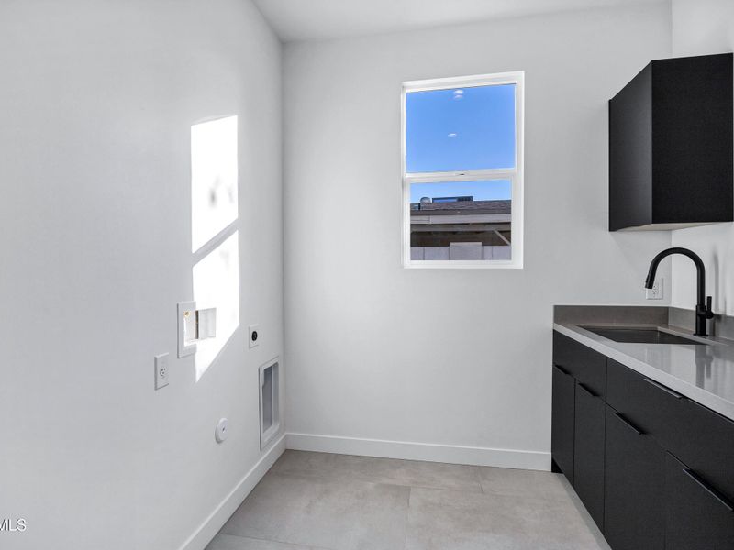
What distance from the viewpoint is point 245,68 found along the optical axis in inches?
92.9

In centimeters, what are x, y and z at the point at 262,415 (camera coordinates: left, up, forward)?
(66, -89, 265)

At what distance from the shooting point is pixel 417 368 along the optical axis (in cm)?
283

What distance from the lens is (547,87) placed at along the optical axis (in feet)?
8.68

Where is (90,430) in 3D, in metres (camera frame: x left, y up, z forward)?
(0.84, -0.47, 1.25)

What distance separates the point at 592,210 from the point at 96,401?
2703mm

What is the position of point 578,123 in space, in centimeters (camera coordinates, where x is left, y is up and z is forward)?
(-128, 92, 262)

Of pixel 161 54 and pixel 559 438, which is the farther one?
pixel 559 438

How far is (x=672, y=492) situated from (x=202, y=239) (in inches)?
77.7

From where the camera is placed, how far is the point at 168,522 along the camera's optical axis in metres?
1.63

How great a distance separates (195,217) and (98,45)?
2.40 ft

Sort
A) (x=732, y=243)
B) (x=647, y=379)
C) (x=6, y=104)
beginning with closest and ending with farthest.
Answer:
(x=6, y=104) < (x=647, y=379) < (x=732, y=243)

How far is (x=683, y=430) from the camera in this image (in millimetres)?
1295

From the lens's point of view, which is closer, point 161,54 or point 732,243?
point 161,54

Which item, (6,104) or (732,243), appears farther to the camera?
(732,243)

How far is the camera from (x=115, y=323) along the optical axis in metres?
1.35

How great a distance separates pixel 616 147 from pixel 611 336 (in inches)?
43.1

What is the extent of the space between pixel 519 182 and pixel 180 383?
230 centimetres

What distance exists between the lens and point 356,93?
2841 mm

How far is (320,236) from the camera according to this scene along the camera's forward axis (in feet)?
9.52

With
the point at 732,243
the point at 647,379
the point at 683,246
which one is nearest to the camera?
the point at 647,379

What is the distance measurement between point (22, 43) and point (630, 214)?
103 inches

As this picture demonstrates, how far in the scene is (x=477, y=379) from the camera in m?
2.76
